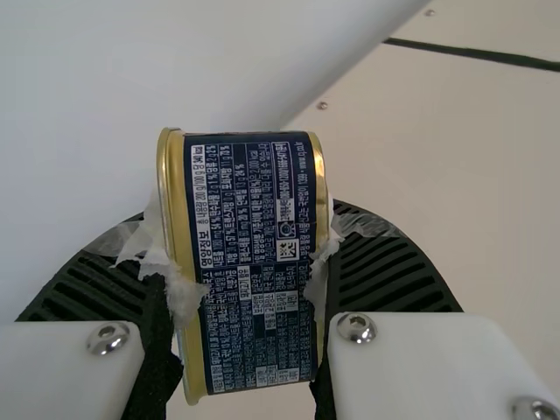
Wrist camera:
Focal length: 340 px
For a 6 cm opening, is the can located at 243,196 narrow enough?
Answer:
yep
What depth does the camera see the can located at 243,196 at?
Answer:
roughly 9.8 cm
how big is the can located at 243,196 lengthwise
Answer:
roughly 8.1 cm
